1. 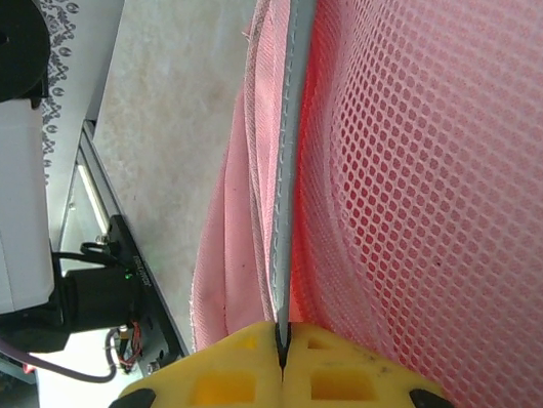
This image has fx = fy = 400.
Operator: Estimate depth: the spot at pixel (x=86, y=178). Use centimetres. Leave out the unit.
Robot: 59.5
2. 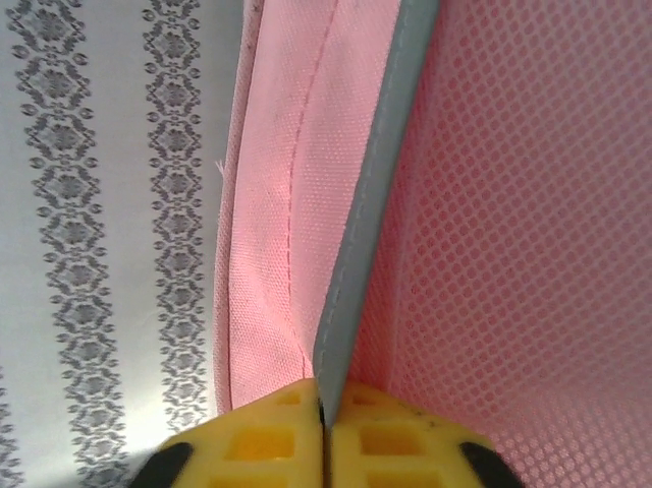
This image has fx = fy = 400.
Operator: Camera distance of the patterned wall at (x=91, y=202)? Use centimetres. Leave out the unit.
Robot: 51.4
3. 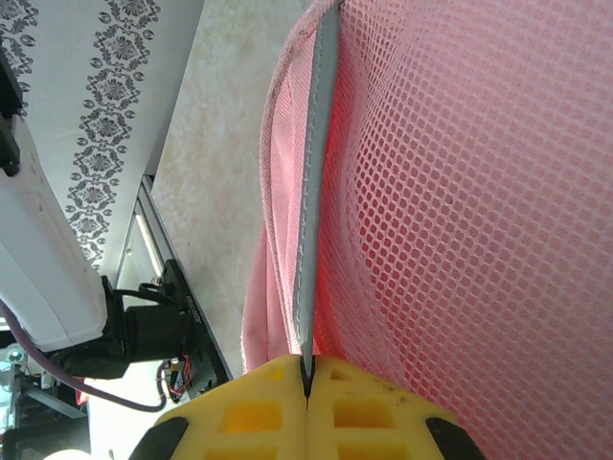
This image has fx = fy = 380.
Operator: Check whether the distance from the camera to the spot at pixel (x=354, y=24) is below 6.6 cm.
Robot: No.
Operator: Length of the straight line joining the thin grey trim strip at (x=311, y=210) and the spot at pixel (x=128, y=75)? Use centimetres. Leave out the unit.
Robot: 56.8
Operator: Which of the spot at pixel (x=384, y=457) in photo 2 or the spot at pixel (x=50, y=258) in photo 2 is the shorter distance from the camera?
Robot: spot at pixel (x=384, y=457) in photo 2
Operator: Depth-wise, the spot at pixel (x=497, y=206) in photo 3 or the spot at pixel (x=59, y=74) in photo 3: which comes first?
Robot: spot at pixel (x=497, y=206) in photo 3
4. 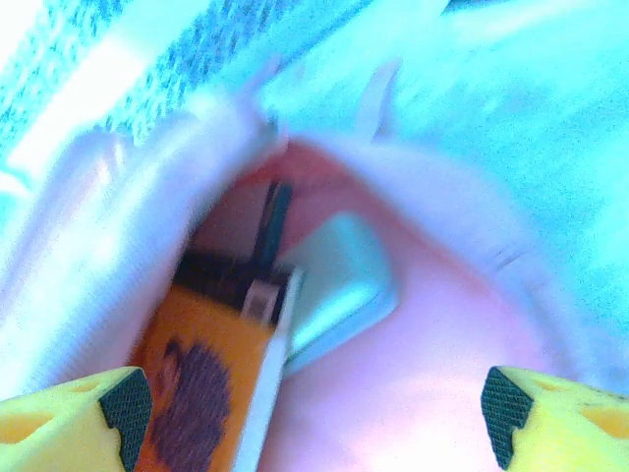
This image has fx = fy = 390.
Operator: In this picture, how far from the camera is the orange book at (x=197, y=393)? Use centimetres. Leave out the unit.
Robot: 25.9
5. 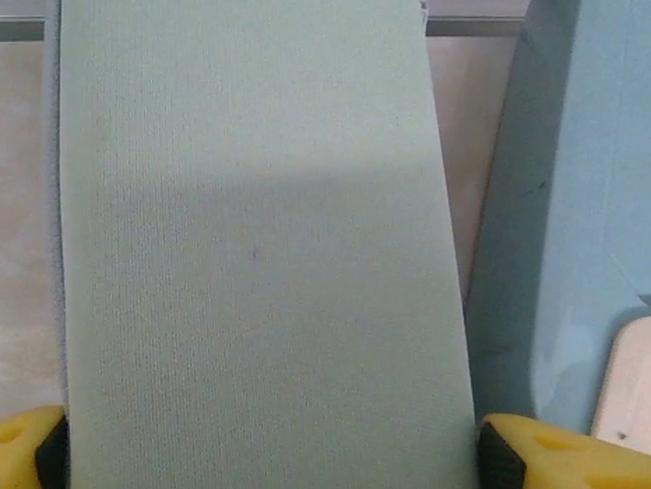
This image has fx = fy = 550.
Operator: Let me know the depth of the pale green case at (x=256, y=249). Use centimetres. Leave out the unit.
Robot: 8.7
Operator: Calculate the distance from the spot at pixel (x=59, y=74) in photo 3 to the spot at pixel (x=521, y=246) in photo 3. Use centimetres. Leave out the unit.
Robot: 60.6
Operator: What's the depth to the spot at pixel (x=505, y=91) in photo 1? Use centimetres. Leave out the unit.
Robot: 9.0
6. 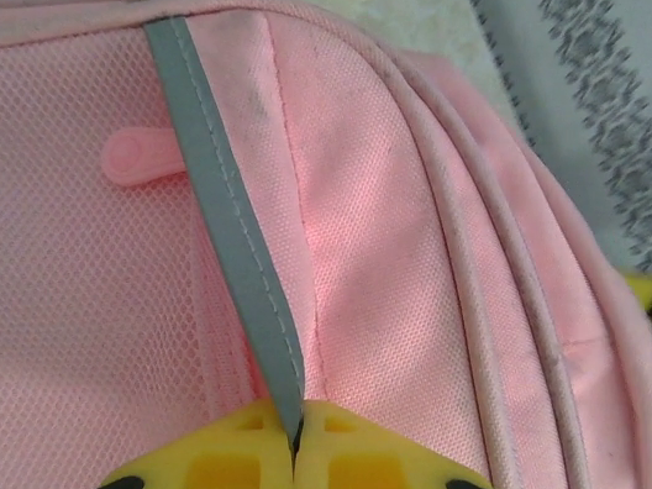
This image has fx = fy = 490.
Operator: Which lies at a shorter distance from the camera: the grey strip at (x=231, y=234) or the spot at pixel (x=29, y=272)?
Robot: grey strip at (x=231, y=234)
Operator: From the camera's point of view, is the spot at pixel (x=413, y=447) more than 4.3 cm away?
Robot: Yes.
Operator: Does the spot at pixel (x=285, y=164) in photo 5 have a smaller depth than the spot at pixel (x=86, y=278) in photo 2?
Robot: Yes.
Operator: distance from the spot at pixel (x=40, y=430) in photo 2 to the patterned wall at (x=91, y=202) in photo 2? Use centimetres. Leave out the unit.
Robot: 33.9
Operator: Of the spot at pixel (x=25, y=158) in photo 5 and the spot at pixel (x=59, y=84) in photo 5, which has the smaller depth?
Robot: spot at pixel (x=59, y=84) in photo 5
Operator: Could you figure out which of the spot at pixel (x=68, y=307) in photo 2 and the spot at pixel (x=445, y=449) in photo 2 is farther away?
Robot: spot at pixel (x=68, y=307) in photo 2
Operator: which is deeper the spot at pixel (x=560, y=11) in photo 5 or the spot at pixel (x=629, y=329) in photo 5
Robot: spot at pixel (x=560, y=11) in photo 5
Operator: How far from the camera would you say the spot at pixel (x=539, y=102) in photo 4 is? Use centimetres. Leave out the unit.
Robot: 27.8
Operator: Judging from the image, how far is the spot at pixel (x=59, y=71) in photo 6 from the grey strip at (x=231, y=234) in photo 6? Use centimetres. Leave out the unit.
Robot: 5.9
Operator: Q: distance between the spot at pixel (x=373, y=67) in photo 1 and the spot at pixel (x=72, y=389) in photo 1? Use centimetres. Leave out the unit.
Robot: 70.5
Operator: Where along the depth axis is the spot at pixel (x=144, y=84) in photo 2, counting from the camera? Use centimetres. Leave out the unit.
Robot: 50.7
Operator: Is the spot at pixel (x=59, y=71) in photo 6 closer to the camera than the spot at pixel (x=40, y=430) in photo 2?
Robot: Yes.
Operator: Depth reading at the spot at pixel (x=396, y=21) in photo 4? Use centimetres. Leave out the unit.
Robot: 40.8
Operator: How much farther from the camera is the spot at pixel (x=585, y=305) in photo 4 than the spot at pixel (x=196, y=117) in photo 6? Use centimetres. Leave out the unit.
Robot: 12.8
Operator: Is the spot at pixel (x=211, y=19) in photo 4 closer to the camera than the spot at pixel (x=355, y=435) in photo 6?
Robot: No.
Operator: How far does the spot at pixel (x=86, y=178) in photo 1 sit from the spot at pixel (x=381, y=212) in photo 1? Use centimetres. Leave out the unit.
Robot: 57.3
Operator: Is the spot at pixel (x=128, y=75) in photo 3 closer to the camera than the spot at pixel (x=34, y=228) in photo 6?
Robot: No.
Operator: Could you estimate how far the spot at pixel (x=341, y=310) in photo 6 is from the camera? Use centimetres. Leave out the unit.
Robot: 12.9
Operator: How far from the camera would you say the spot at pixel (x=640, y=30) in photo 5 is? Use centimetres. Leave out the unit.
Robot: 13.9
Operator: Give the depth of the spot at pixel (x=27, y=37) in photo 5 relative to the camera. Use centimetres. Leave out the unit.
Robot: 13.2
